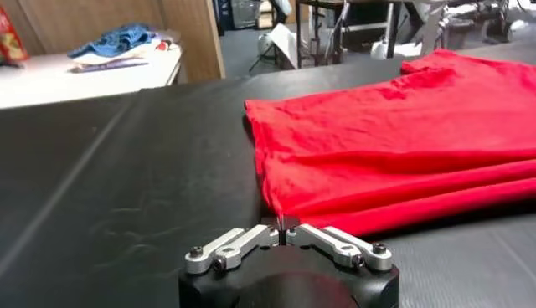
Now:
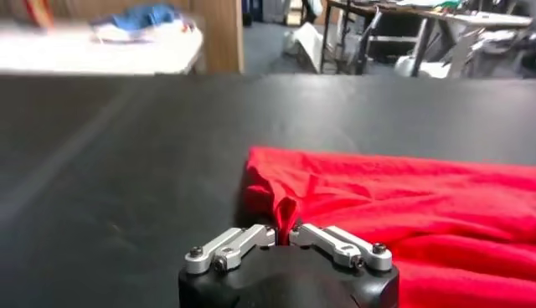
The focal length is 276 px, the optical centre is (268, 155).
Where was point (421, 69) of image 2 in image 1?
[395, 51]
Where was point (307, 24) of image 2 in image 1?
[279, 25]
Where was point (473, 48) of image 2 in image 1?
[441, 25]
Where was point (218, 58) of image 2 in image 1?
[198, 69]
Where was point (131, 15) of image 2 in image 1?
[109, 41]
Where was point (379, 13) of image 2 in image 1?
[347, 4]
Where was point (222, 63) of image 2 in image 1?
[203, 73]
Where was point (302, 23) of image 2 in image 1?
[274, 25]
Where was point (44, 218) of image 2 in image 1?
[64, 238]
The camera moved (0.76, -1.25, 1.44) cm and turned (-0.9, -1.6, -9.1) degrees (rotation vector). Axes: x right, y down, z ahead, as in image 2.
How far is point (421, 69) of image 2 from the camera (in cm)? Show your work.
Same point in image 1: (395, 51)
Lens distortion: small
With the camera's turn undone = (395, 51) rotated by (0.9, 1.6, 9.1) degrees = (421, 67)
Disparity in y = 67 - 69 = -2 px, too small to triangulate
Estimated depth ≈ 247.6 cm
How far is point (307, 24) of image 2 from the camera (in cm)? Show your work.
Same point in image 1: (279, 25)
Lens distortion: small
With the camera's turn undone = (279, 25) rotated by (0.9, 1.6, 9.1) degrees = (308, 23)
Disparity in x = 308 - 307 = 1 px, too small to triangulate
Estimated depth ≈ 310.8 cm
